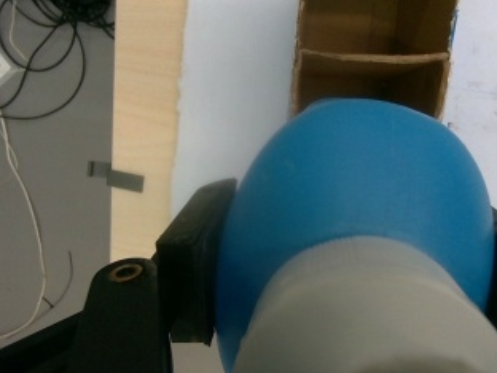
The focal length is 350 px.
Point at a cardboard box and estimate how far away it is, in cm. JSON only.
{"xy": [371, 34], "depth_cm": 37.0}
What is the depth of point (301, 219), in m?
0.070
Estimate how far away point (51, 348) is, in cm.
6.5
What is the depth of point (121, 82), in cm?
40.7
